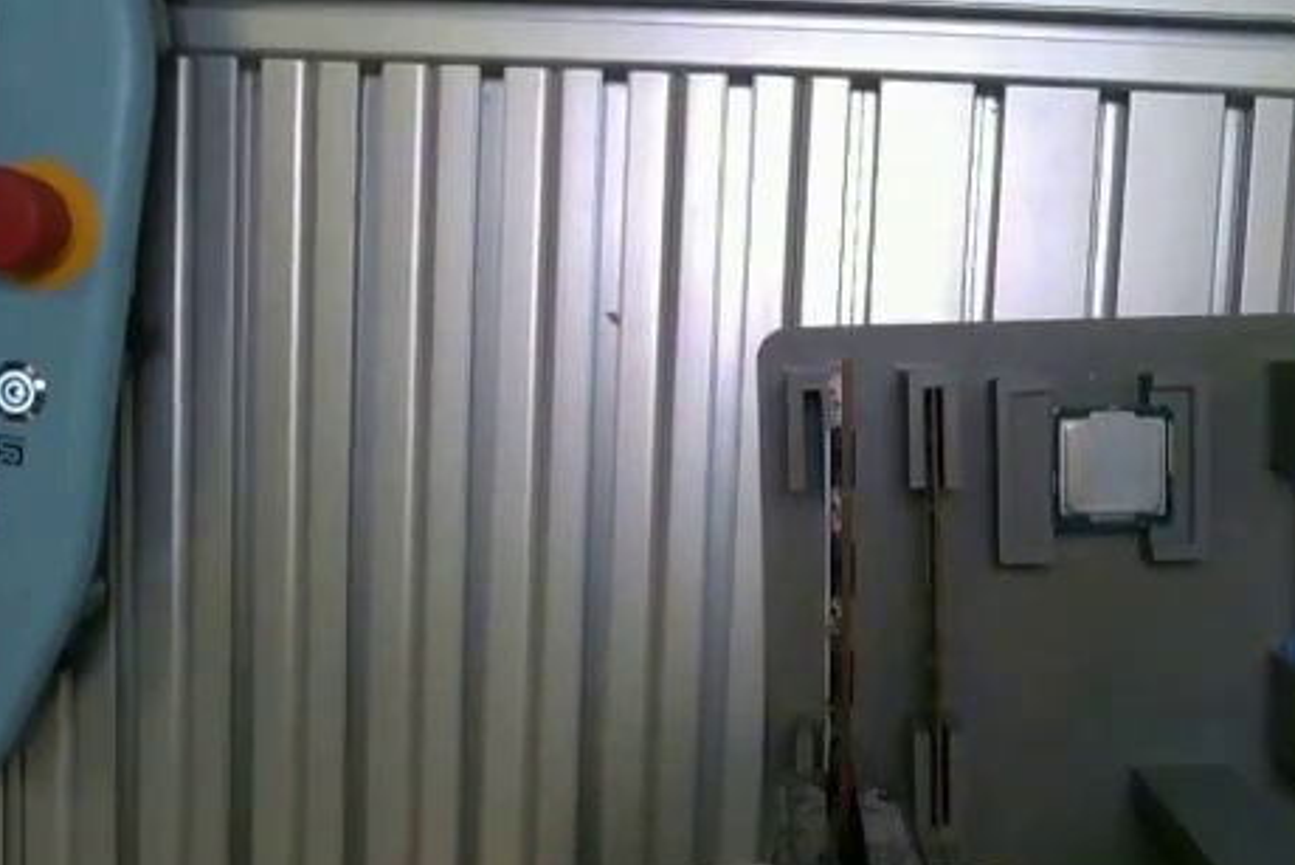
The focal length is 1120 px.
What's the camera depth reading for the grey parts tray? Reply in plain English.
Approximately 350 millimeters.
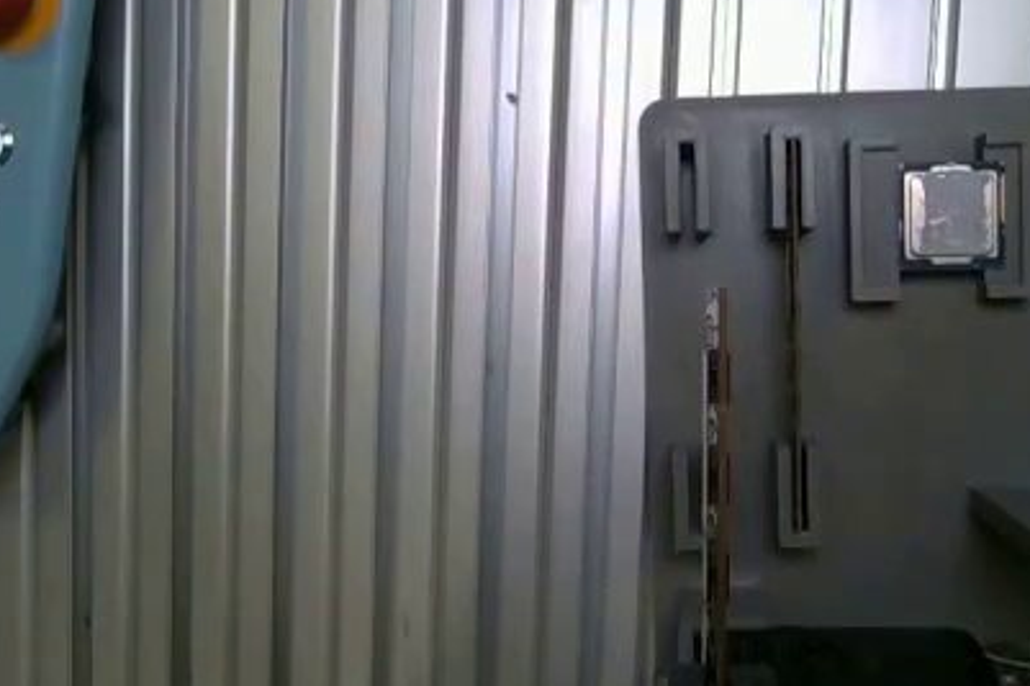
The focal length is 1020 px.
What's the camera depth reading for the grey parts tray? Reply in plain English.
Approximately 362 millimeters.
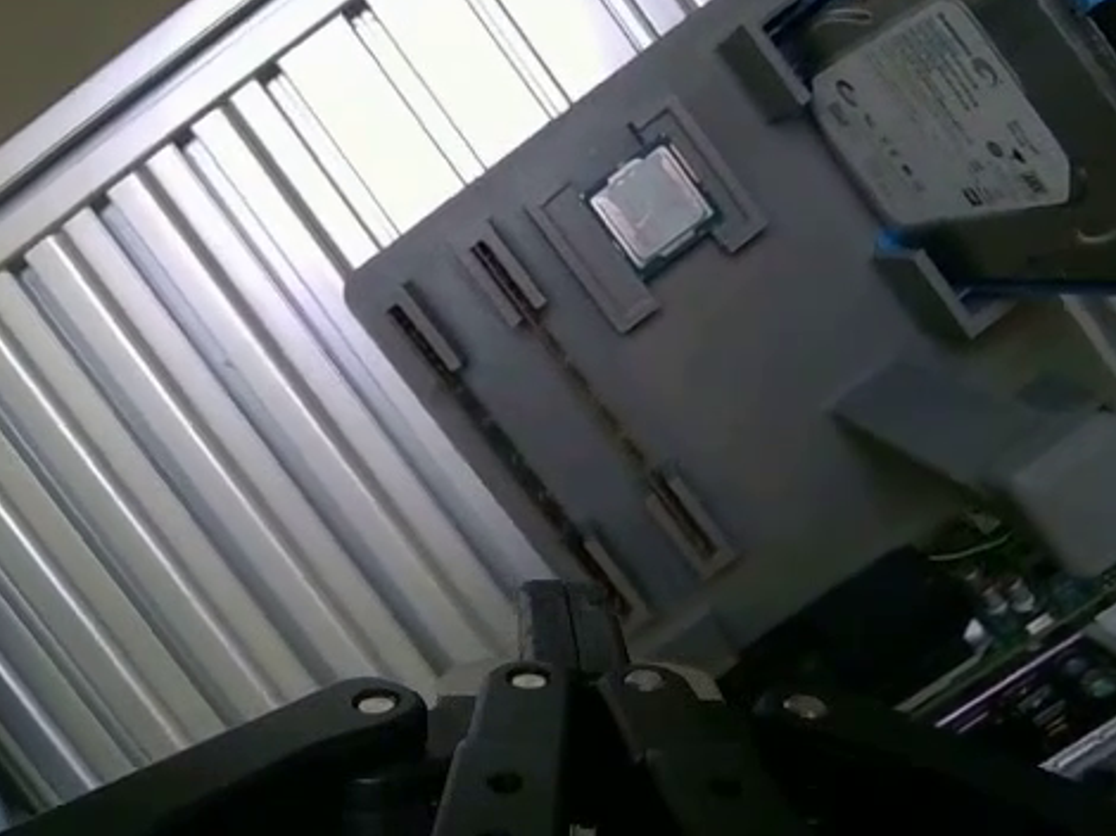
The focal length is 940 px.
What's the camera depth reading for the square silver processor chip? Reply in plain English.
Approximately 321 millimeters.
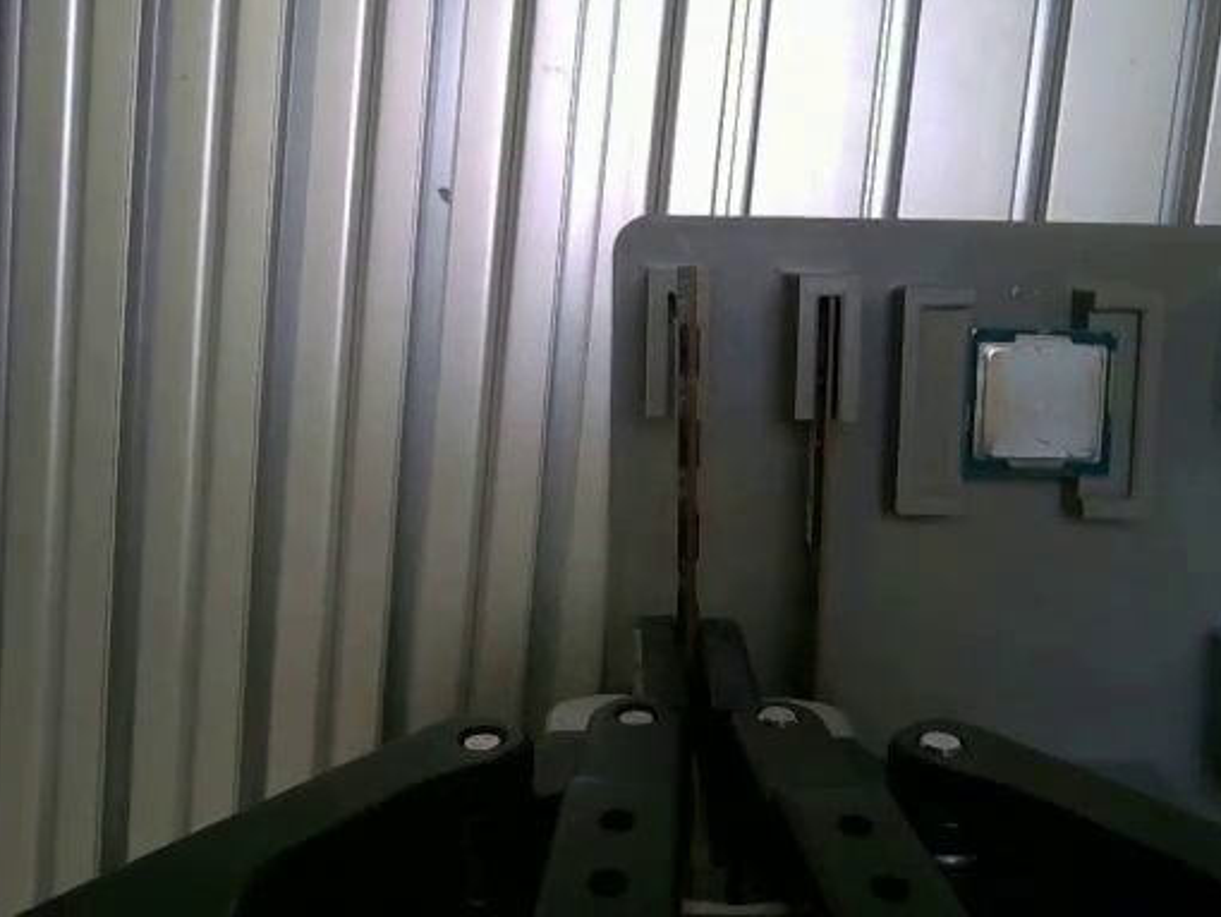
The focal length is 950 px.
What's the camera depth reading for the grey parts tray? Reply in plain English.
Approximately 248 millimeters.
